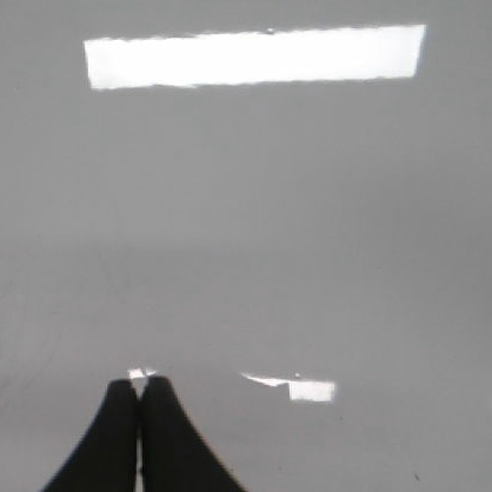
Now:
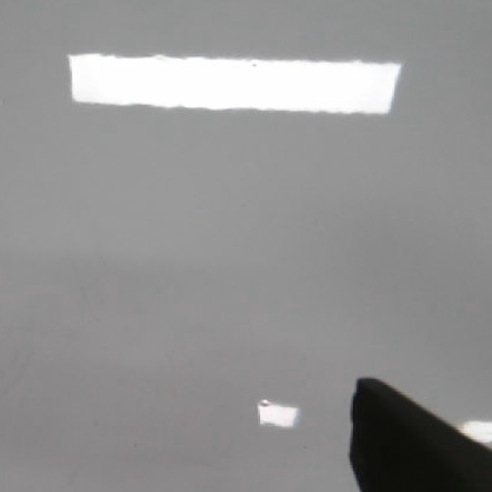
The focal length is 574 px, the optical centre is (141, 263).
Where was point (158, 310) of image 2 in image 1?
[184, 290]
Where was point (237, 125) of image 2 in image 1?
[256, 99]
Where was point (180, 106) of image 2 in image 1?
[198, 84]
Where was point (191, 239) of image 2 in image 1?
[214, 217]
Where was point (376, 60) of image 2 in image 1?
[398, 23]
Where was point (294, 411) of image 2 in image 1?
[330, 384]
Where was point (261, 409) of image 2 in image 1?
[292, 383]
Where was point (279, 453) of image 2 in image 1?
[313, 428]
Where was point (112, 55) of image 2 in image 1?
[122, 38]
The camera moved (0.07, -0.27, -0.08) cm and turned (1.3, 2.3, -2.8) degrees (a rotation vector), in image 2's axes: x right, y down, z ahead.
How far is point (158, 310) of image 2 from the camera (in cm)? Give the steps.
Same point in image 1: (184, 290)
Lens distortion: small
Without the rotation = (184, 290) rotated by (-1.3, -2.3, 2.8) degrees = (159, 304)
Disparity in y = 304 - 310 = -6 px, too small to triangulate
Depth by eye ≈ 27.9 cm
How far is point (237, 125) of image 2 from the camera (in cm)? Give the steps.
Same point in image 1: (256, 99)
Lens distortion: small
Without the rotation = (256, 99) rotated by (-1.3, -2.3, 2.8) degrees = (239, 119)
Disparity in y = 119 - 125 = -6 px, too small to triangulate
Depth by eye ≈ 28.9 cm
